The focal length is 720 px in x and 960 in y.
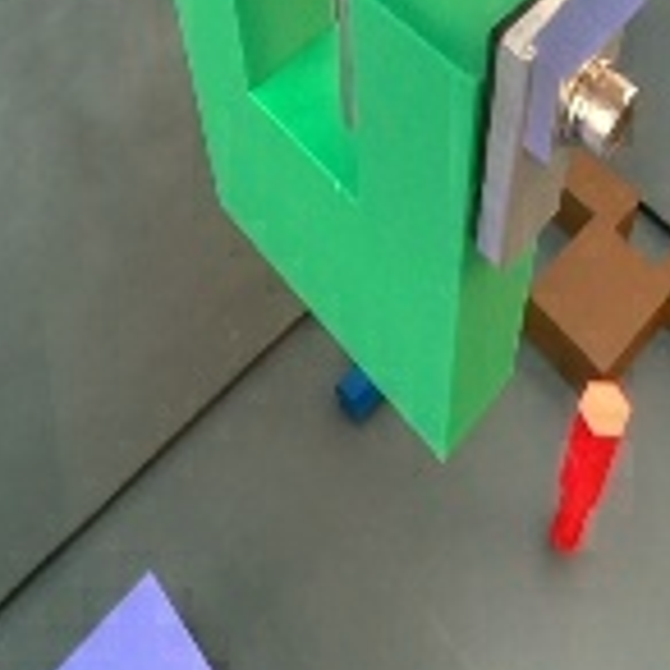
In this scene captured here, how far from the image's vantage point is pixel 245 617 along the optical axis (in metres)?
0.382

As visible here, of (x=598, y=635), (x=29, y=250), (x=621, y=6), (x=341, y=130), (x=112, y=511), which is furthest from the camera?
(x=112, y=511)

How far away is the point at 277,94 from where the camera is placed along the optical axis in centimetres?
19.2

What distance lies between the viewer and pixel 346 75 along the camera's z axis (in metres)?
0.155

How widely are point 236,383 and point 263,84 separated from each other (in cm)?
26.6

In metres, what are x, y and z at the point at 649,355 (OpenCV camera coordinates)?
(0.196, 0.010, 0.432)

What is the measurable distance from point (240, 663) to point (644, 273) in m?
0.284

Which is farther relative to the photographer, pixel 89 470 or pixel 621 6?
pixel 89 470

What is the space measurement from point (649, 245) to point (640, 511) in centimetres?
15.1

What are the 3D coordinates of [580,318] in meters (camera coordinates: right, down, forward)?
(0.144, -0.007, 0.412)

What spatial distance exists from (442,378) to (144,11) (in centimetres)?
29.6

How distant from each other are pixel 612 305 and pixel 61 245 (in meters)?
0.310

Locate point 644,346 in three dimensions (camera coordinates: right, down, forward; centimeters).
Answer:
(19.2, 0.5, 43.1)

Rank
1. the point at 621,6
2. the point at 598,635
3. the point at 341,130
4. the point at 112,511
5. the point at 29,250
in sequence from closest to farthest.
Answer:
the point at 621,6 < the point at 341,130 < the point at 598,635 < the point at 29,250 < the point at 112,511

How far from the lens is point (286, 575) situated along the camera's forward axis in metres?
0.390

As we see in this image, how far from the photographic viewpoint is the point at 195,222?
16.66 inches

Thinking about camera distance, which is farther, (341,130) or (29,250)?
(29,250)

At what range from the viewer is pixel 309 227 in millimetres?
201

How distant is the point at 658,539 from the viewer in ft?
1.247

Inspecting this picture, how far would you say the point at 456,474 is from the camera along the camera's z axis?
1.335 feet

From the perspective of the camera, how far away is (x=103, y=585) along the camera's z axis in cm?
39.6

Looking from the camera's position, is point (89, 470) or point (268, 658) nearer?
point (268, 658)

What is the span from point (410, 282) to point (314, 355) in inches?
11.20
